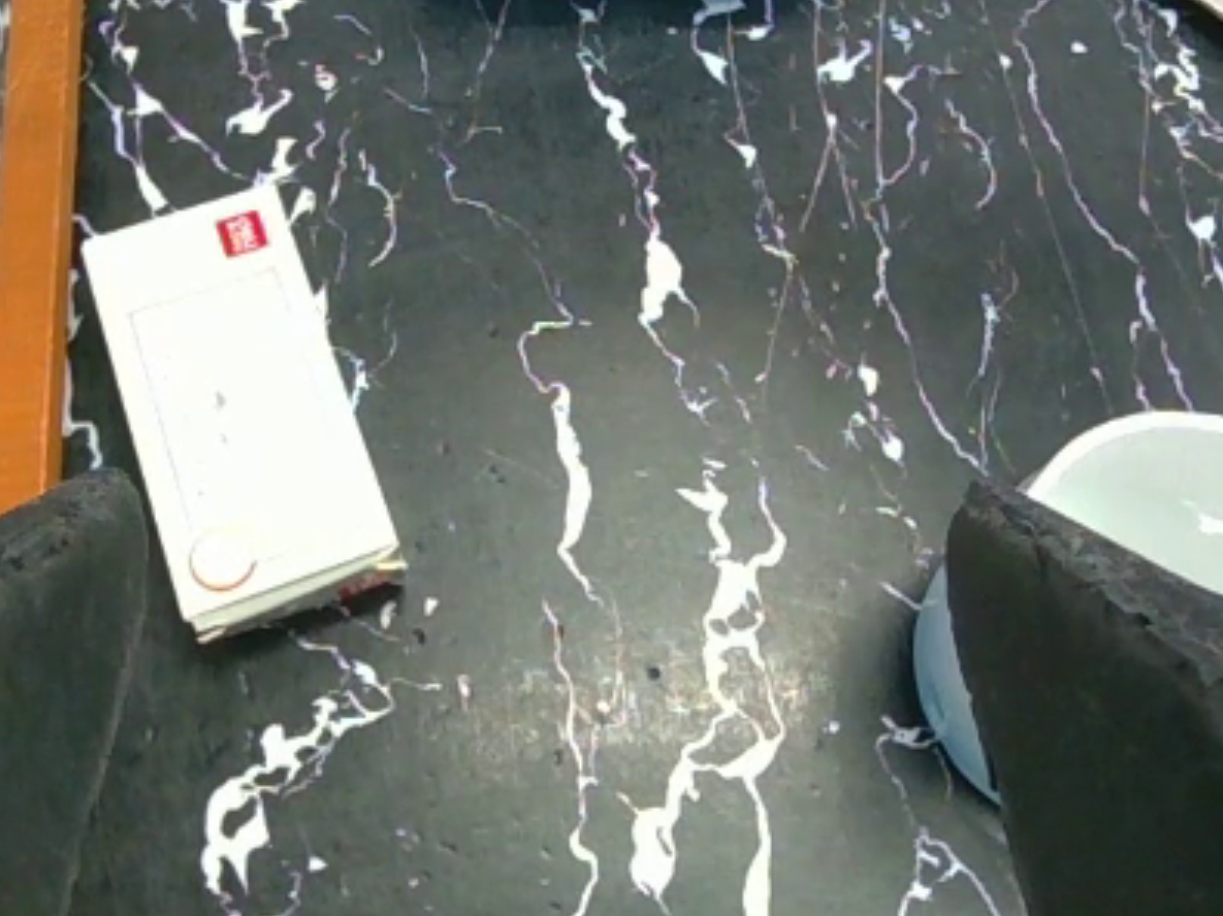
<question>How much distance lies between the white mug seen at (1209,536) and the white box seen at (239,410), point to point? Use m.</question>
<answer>Estimated: 0.234 m.</answer>
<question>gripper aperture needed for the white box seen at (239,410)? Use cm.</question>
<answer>I'd estimate 5.5 cm.</answer>
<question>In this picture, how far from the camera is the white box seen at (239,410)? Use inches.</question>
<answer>About 13.6 in from the camera.</answer>
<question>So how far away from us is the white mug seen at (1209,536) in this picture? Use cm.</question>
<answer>Looks like 29.8 cm.</answer>
